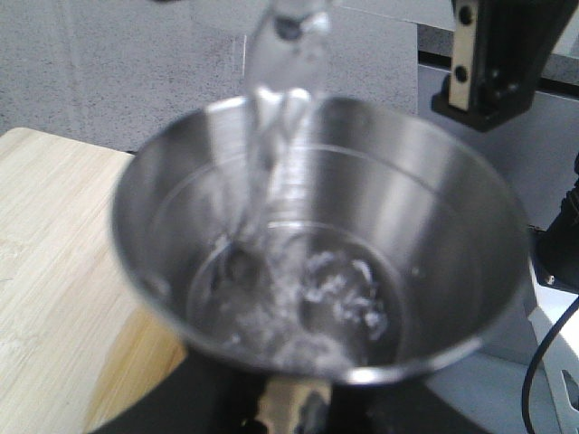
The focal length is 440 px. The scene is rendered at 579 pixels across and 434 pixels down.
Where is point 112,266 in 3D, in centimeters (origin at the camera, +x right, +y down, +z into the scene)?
(-9.9, 3.7, 25.0)

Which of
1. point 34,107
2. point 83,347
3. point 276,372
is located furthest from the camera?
point 34,107

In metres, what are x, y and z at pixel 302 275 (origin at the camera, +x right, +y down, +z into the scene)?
(0.004, 0.022, 0.127)

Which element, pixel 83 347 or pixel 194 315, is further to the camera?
pixel 83 347

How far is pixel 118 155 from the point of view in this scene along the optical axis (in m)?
0.321

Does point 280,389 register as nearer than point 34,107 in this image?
Yes

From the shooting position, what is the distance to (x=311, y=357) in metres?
0.117

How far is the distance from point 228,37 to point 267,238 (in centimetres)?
46.5

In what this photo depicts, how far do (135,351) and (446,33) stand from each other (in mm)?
629

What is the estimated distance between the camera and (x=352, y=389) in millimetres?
63

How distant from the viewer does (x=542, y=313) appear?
376 mm

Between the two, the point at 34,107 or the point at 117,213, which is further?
the point at 34,107

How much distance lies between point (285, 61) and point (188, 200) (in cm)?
4.9

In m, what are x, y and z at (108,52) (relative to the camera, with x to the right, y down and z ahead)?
(-0.190, -0.153, 0.470)

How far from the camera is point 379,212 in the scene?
135 millimetres

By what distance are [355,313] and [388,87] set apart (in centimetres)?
42.4

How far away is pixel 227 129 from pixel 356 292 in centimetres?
5.9

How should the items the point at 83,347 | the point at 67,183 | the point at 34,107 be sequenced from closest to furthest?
the point at 83,347 < the point at 67,183 < the point at 34,107

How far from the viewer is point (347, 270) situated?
5.18 inches

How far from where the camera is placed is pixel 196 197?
4.93 inches

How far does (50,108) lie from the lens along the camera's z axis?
15.05 inches

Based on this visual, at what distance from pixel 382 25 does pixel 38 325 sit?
59.1 centimetres

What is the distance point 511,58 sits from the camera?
0.353 ft
